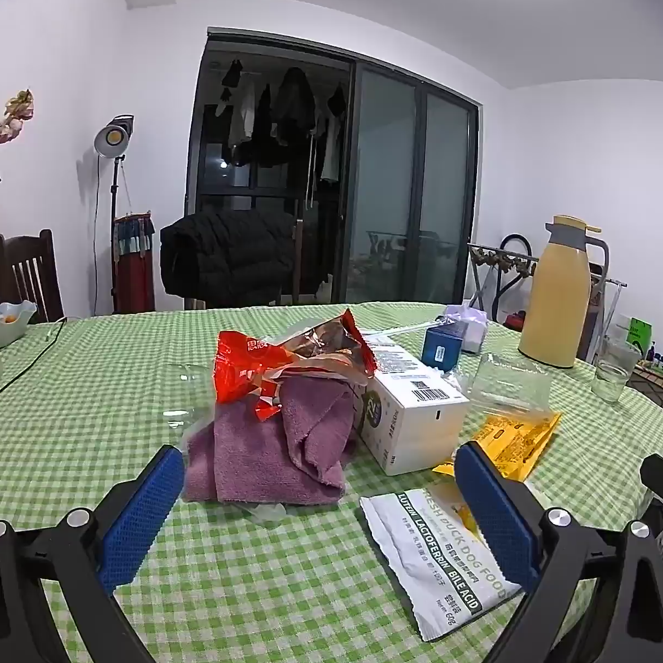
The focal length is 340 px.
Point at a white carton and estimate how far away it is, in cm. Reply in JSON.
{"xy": [410, 407], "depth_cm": 25.2}
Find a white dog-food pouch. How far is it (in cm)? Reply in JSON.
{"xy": [437, 560], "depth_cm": 18.6}
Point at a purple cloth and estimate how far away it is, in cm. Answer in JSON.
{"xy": [279, 451], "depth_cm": 24.6}
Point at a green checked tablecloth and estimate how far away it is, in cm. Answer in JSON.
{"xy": [115, 378], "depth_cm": 40.0}
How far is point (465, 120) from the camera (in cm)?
219.5
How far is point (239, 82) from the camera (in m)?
2.283
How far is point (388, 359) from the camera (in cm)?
34.0
